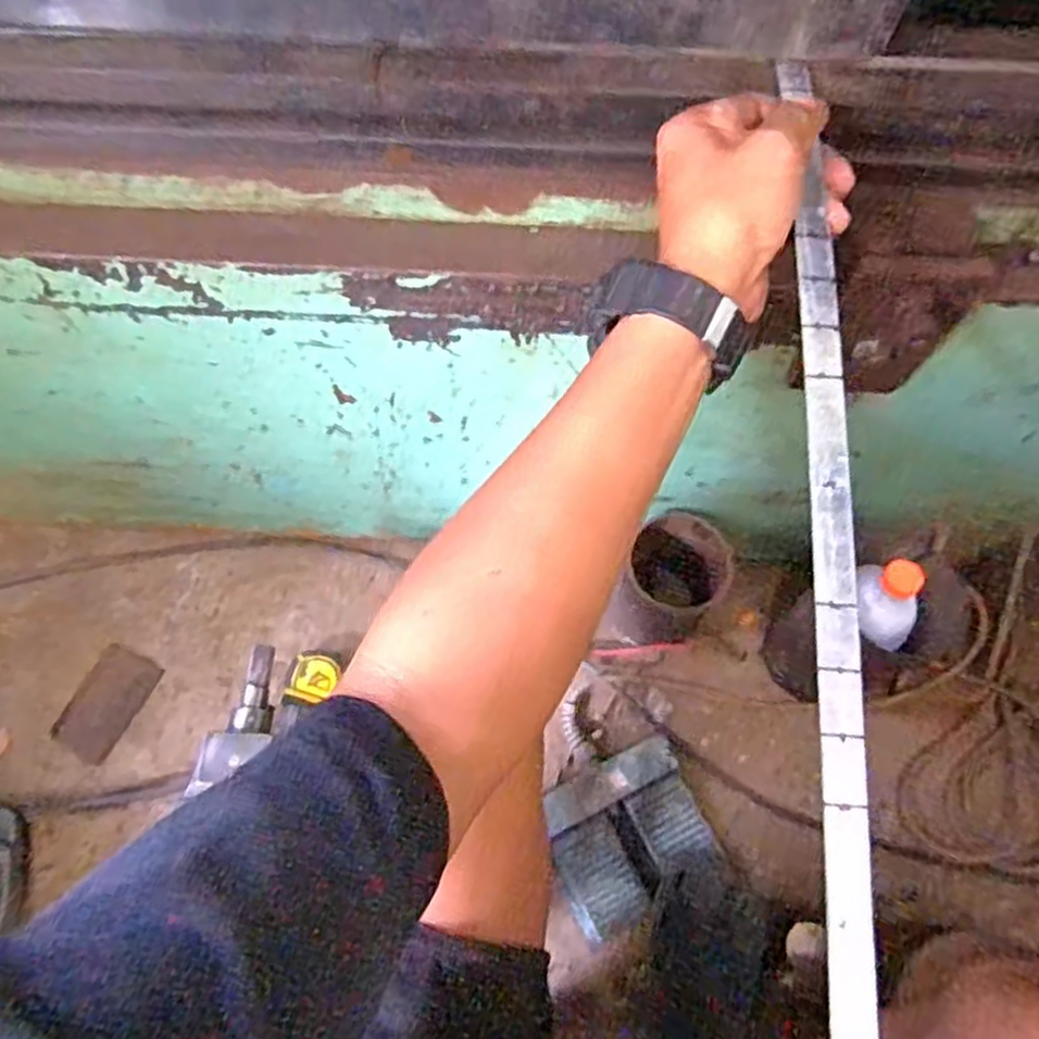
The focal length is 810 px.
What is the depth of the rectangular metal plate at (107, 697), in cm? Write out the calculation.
Endpoints: (146, 655), (76, 756)
Real size ≈ 13.8 cm
Size in the image = √((146 - 76)² + (756 - 655)²) = 123 px
Depth = focal length × real size / size in the image = 810 × 13.8 / 123 = 90.9 cm
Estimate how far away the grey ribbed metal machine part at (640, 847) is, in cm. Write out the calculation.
Endpoints: (561, 781), (634, 927)
Real size ≈ 16.7 cm
Size in the image = √((634 - 561)² + (927 - 781)²) = 163 px
Depth = focal length × real size / size in the image = 810 × 16.7 / 163 = 83.0 cm
